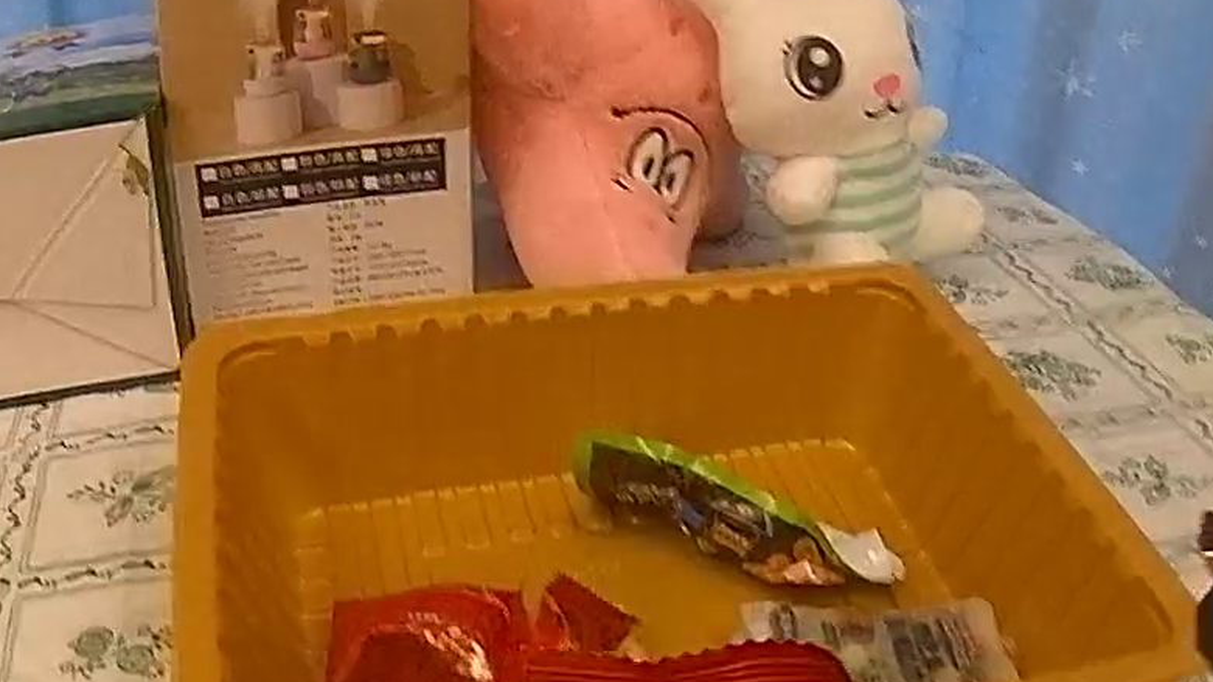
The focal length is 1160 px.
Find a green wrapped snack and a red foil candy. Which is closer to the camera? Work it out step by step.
Green wrapped snack: at (716, 504), depth ≈ 38.2 cm
Red foil candy: at (421, 645), depth ≈ 32.2 cm
Compare the depths: 32.2 < 38.2
Closer: red foil candy
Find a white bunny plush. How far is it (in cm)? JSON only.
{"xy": [841, 109], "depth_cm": 50.6}
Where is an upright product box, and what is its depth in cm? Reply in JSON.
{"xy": [322, 117], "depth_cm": 45.1}
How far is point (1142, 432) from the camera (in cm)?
49.5
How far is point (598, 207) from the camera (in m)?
0.496
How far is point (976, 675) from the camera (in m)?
0.344
